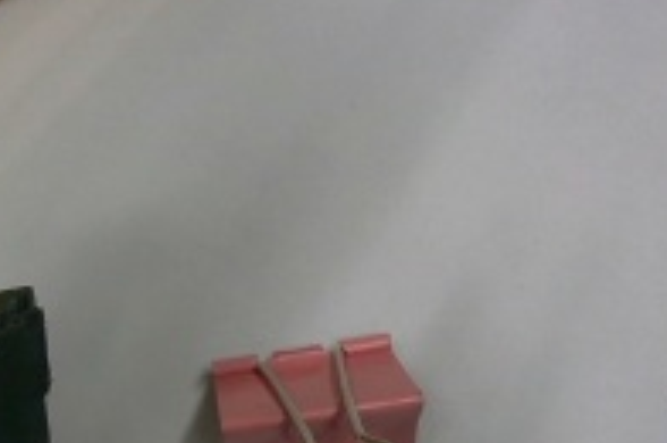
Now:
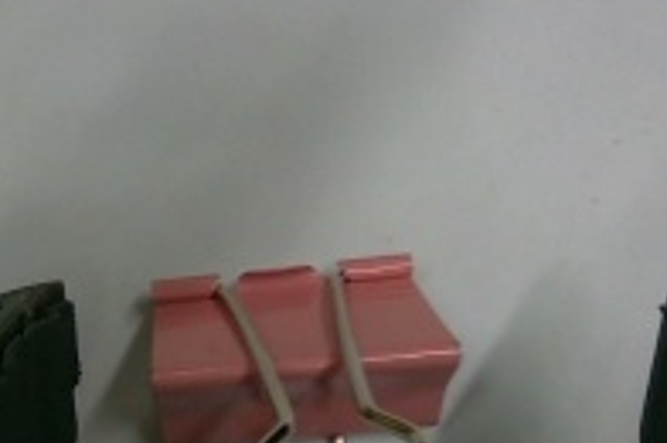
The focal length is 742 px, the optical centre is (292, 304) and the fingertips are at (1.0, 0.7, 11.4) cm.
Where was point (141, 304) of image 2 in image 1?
[204, 377]
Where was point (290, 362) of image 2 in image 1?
[311, 411]
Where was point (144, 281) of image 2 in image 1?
[205, 361]
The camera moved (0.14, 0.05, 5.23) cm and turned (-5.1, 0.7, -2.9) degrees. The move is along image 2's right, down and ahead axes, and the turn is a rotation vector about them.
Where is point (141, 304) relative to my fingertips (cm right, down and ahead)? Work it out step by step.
Same point in image 1: (204, 377)
Lens distortion: small
With the camera's turn undone = (204, 377) rotated by (5.1, -0.7, 2.9) degrees = (193, 306)
Parallax in x = 193 − 141 = 52 px
Pixels from centre = 193 − 292 = -99 px
Depth = (focal length × move right − pixels from centre × move ahead) / parallax = (742 × 0.14 − (-99) × 5.23) / 52 = (103.88 − (-517.77)) / 52 = 621.65 / 52 = 12.0 cm
Right of the camera = (x − centre x) × depth / focal length = (141 − 292) × 12.0 / 742 = -2.4 cm
Down from the camera = (y − centre y) × depth / focal length = (304 − 304) × 12.0 / 742 = 0.0 cm
Offset = (right, down, depth) − fingertips = (-2.4, 0.0, 12.0) − (1.0, 0.7, 11.4) = (-3.4, -0.7, 0.6) cm
Would closing now pinch that exact spot? maybe
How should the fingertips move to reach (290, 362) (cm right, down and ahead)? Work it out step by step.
Same point in image 1: (311, 411)
Lens distortion: small
With the camera's turn undone = (311, 411) rotated by (5.1, -0.7, 2.9) degrees = (298, 345)
Parallax in y = 345 − 362 = -17 px
Pixels from centre = 345 − 304 = 41 px
Depth = (focal length × move down − pixels from centre × move ahead) / parallax = (742 × 0.05 − 41 × 5.23) / (-17) = (37.1 − 214.43) / (-17) = -177.33 / (-17) = 10.4 cm
Right of the camera = (x − centre x) × depth / focal length = (290 − 292) × 10.4 / 742 = 0.0 cm
Down from the camera = (y − centre y) × depth / focal length = (362 − 304) × 10.4 / 742 = 0.8 cm
Offset = (right, down, depth) − fingertips = (0.0, 0.8, 10.4) − (1.0, 0.7, 11.4) = (-1.0, 0.1, -1.0) cm
Would closing now pinch that exact spot? yes
